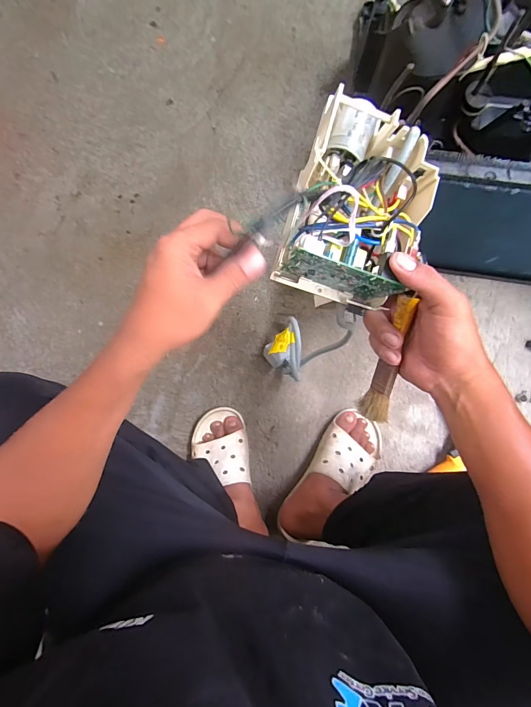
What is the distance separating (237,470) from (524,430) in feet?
1.462

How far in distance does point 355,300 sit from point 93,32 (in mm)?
920

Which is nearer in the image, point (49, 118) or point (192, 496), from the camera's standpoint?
point (192, 496)

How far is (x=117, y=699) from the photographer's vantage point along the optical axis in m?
0.189

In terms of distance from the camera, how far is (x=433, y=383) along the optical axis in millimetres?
324

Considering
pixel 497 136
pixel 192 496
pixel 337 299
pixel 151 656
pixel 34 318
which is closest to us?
pixel 151 656

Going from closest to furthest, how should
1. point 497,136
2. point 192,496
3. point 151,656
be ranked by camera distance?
point 151,656, point 192,496, point 497,136

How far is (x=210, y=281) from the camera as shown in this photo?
0.281 metres

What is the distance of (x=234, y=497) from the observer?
0.581 metres

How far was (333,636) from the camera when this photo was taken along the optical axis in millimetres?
270

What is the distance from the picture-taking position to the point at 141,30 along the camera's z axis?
76.9 centimetres

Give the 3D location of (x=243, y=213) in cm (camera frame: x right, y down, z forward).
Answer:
(-4.6, -28.5, 71.6)

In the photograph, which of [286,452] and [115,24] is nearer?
[286,452]

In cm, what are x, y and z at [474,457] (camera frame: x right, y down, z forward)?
(18.8, 9.4, 31.4)

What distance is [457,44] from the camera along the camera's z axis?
1.482 ft

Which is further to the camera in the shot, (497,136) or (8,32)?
(8,32)

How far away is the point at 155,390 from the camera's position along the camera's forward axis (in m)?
0.697

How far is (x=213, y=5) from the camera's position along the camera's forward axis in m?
0.763

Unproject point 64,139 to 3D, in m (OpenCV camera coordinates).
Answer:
(-0.428, -0.453, 0.738)

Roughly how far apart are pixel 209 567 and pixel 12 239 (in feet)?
2.496

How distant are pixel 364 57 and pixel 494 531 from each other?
0.772 m

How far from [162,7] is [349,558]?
1101mm

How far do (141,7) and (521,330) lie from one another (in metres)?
1.057
